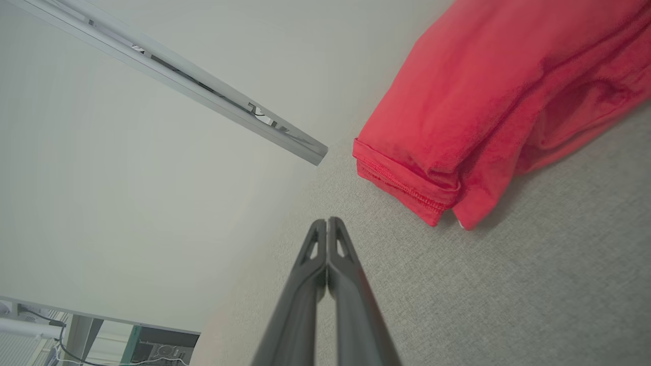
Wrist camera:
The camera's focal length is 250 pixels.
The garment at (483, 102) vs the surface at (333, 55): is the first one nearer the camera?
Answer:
Yes.
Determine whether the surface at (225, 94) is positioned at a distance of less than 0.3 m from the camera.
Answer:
No.
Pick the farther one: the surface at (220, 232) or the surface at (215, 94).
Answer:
The surface at (220, 232).
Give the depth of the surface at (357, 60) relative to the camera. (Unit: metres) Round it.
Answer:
0.65 m.
